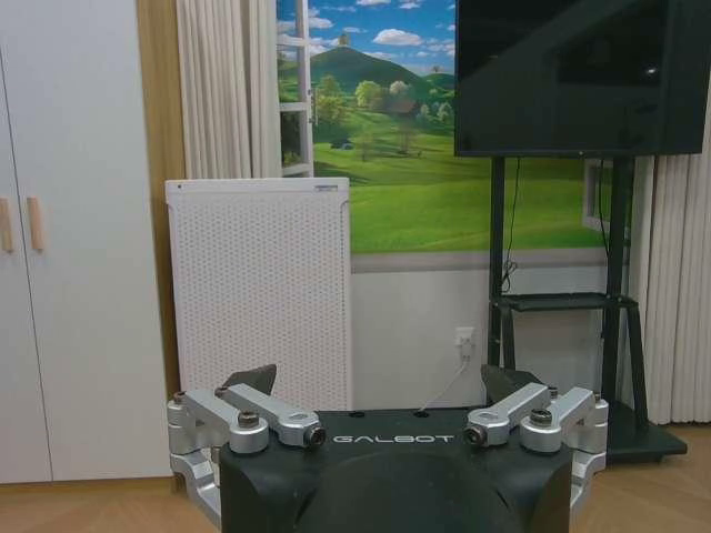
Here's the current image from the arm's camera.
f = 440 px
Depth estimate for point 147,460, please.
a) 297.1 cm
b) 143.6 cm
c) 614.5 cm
b)

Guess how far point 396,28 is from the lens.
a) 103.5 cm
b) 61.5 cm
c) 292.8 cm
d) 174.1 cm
d)

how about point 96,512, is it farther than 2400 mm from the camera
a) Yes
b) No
b)

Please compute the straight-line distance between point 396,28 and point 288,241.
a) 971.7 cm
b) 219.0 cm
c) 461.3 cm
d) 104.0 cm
d)

